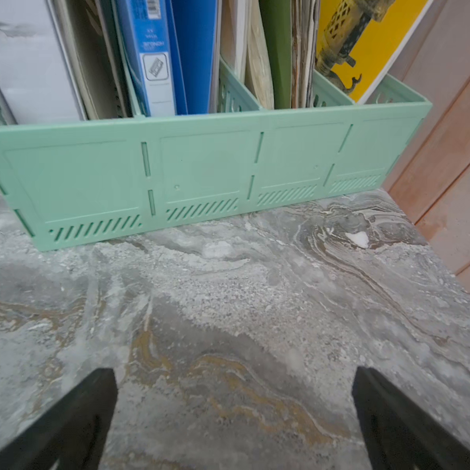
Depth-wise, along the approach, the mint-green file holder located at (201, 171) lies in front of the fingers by 125 mm.
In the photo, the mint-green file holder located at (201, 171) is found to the left of the gripper.
